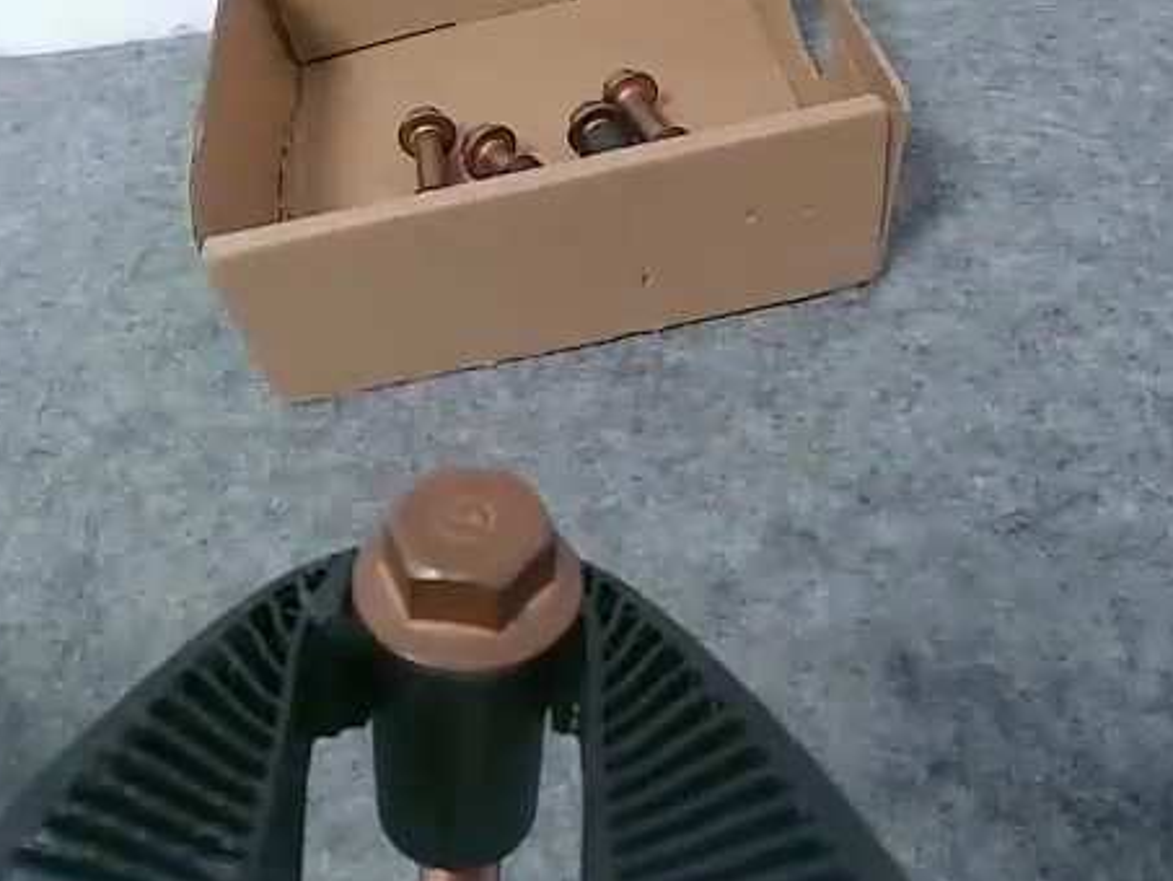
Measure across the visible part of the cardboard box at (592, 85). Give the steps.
Actual size ≈ 20.0 cm
Opposite edges: (193, 181), (861, 22)
Size in the image = √((861 - 193)² + (181 - 22)²) = 687 px
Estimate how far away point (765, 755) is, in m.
0.10
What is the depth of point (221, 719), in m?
0.10
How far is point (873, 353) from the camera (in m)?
0.34
